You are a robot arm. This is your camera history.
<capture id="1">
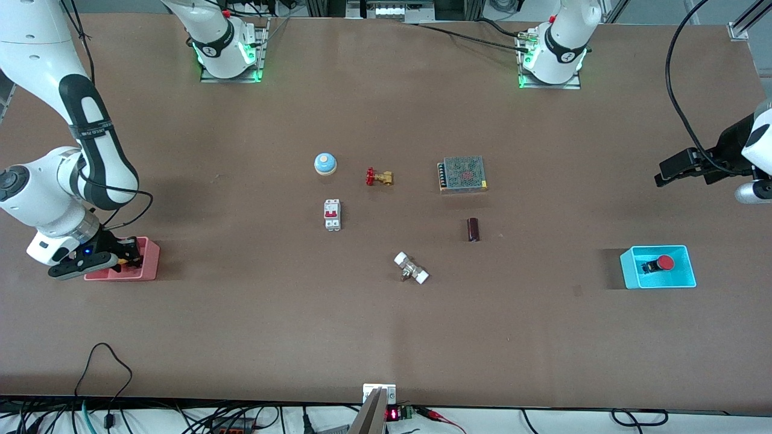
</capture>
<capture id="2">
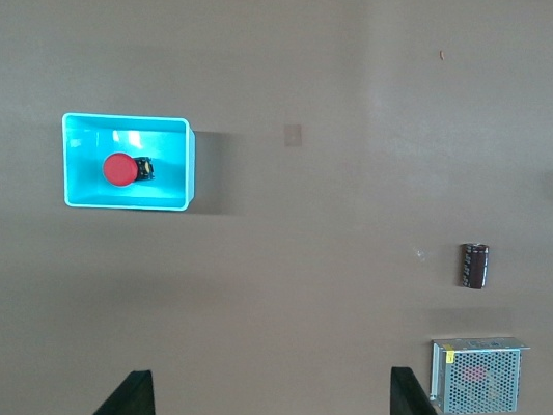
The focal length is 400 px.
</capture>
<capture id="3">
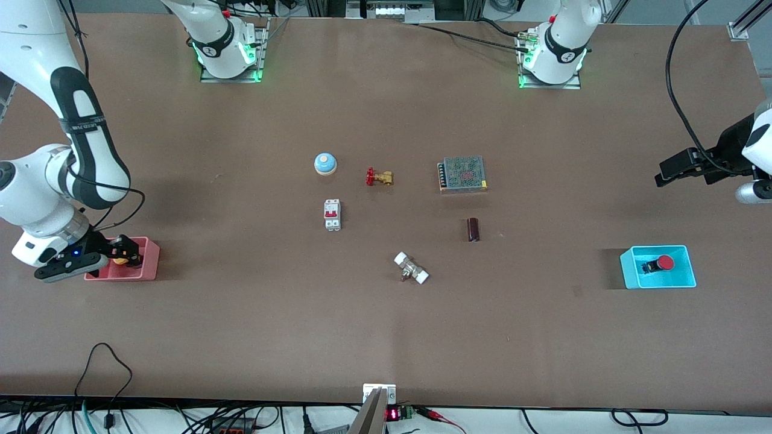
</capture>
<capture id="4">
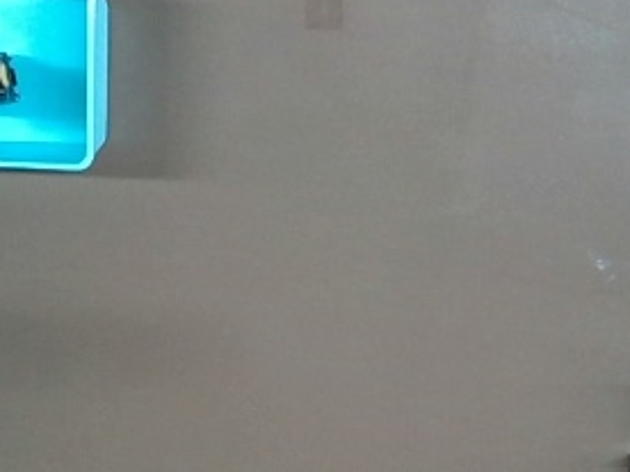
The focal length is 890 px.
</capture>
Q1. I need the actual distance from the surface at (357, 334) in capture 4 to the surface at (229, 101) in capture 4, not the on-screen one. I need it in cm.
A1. Straight line: 16.9 centimetres.

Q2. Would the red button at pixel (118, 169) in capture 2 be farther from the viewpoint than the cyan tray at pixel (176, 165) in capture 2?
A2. no

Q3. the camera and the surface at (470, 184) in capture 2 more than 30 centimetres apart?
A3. yes

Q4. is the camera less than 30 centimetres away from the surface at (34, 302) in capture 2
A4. no

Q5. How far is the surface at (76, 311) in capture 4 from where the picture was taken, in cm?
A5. Its depth is about 56.5 centimetres.

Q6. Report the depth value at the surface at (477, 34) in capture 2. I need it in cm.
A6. Estimated at 53.7 centimetres.

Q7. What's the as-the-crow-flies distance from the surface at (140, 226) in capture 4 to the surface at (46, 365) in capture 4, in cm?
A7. Around 10.8 centimetres, point to point.

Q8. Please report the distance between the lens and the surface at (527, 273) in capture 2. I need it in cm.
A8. Looks like 56.5 centimetres.

